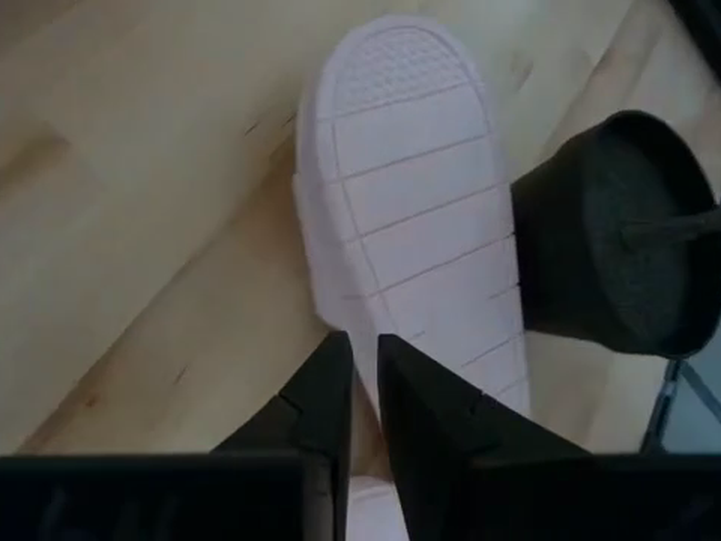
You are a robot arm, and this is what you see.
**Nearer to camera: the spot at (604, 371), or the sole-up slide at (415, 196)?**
sole-up slide at (415, 196)

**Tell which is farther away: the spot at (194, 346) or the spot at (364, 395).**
spot at (364, 395)

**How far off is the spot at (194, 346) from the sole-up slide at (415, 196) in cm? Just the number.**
12.0

